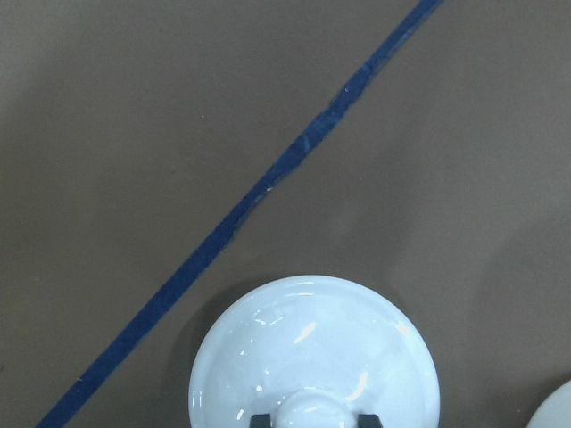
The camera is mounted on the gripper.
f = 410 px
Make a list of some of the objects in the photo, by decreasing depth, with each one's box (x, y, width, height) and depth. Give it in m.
blue tape strip: [37, 0, 406, 428]; 0.190 m
white round dish: [189, 276, 251, 152]; 0.173 m

